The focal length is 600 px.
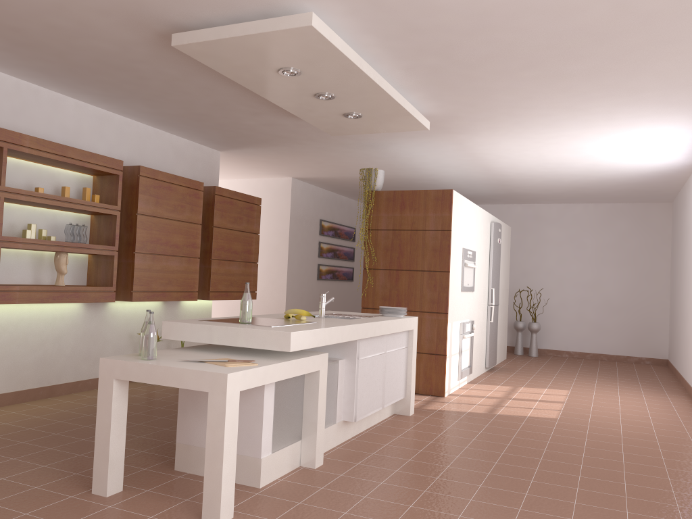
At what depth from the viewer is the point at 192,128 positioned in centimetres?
591

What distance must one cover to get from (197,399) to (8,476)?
3.27 ft

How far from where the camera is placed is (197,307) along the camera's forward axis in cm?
664

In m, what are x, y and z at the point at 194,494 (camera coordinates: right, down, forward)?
(-0.73, 1.14, 2.91)

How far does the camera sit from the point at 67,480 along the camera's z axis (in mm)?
3014

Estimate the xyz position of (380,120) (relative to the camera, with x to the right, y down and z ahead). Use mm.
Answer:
(278, -1108, 4783)

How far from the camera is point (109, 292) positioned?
196 inches

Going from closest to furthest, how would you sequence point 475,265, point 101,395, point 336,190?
point 101,395
point 475,265
point 336,190

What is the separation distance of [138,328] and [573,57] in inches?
175

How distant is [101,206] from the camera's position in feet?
16.0

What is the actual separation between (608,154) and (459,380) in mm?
2793

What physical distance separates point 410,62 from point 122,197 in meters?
2.91

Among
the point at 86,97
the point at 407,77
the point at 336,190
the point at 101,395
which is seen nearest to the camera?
the point at 101,395

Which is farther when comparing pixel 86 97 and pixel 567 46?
pixel 86 97

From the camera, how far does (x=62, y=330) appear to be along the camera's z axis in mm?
5014

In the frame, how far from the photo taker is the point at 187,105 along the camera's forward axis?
509 cm

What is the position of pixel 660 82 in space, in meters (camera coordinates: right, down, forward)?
(2.12, -1.19, 4.04)

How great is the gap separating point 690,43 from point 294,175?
5.60 meters

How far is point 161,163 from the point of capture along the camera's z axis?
6053 mm

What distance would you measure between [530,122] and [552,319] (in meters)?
5.46

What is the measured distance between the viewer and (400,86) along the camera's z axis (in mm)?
4351

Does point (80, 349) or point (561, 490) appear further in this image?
point (80, 349)

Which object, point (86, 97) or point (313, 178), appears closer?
point (86, 97)
